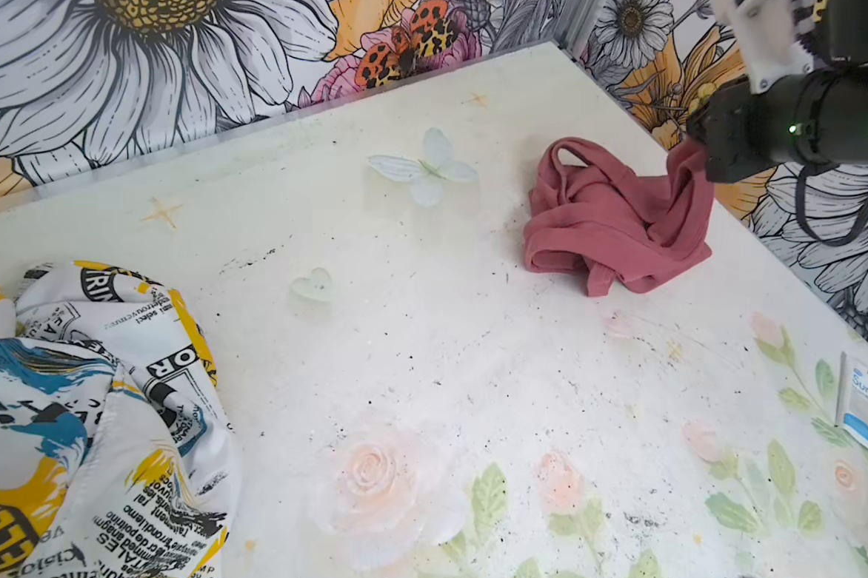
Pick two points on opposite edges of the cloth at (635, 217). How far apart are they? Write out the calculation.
Actual span ≈ 17.0 cm
Endpoints: (533, 216), (708, 219)
Apparent span = sqrt((708 - 533)^2 + (219 - 216)^2) = 175 px
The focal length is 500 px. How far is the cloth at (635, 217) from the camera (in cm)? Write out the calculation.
Distance = focal length * actual span / apparent span = 500 * 17.0 / 175 = 48.6 cm
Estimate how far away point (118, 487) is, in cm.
22.3
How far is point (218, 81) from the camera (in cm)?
46.5
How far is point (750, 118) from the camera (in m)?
0.370
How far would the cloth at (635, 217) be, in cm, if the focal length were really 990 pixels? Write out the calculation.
Distance = focal length * actual span / apparent span = 990 * 17.0 / 175 = 96.2 cm
